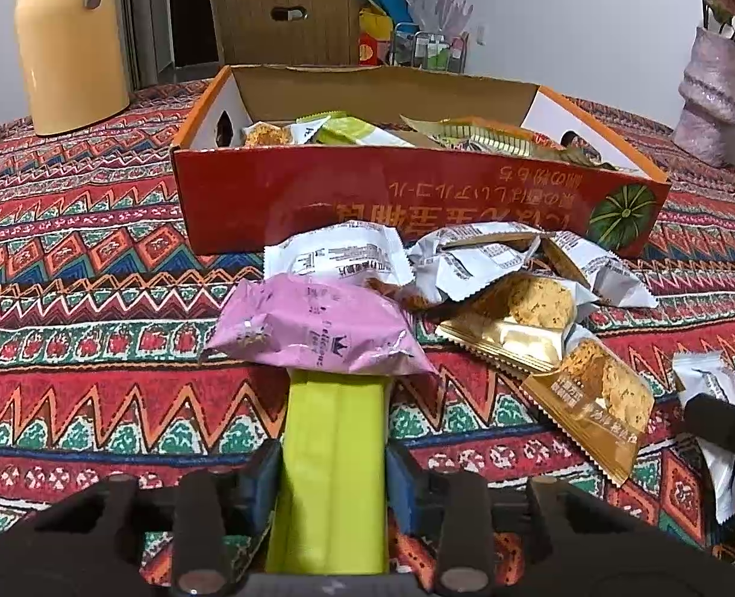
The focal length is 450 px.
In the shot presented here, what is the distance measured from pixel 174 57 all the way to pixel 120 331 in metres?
4.735

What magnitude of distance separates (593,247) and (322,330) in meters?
0.181

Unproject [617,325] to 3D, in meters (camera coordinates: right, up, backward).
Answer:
(0.152, -0.013, -0.243)

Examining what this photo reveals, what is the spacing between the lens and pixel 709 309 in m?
0.271

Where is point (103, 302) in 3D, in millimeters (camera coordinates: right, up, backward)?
(-146, 1, -221)

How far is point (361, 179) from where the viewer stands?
23.8 centimetres

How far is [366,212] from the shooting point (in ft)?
0.831

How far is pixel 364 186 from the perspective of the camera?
0.241m

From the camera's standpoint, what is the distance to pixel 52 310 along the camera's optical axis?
0.211 meters

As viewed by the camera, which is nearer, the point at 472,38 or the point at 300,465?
the point at 300,465

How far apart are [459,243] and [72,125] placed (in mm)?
508

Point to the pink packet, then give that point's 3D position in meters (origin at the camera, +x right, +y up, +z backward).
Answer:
[321, 332], at (-0.016, -0.012, -0.157)

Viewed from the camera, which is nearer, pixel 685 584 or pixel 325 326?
pixel 685 584

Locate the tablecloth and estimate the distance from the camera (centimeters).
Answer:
(41, 323), 20.4 centimeters

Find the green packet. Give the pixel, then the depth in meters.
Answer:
(333, 456), 0.145 meters

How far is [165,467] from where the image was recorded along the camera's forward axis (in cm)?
15.4

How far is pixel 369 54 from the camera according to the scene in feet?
5.714

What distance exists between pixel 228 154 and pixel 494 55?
69.77 inches

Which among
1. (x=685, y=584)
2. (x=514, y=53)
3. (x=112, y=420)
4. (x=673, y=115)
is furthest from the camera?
(x=514, y=53)

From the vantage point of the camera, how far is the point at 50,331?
0.201 meters
